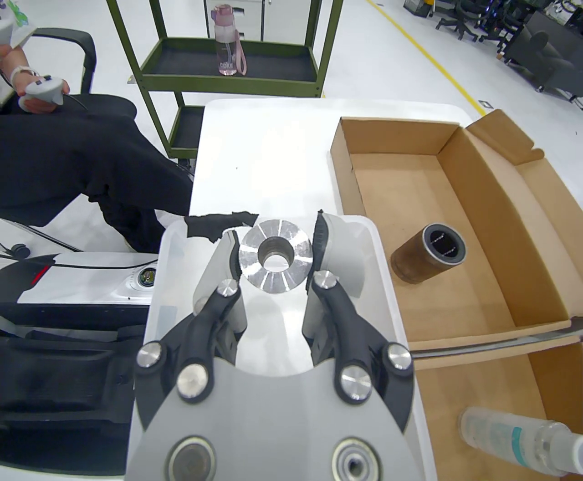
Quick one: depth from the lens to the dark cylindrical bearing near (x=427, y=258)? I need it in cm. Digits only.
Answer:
22.5
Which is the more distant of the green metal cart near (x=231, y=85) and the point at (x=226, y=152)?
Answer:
green metal cart near (x=231, y=85)
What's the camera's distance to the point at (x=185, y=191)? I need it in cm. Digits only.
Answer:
52.2
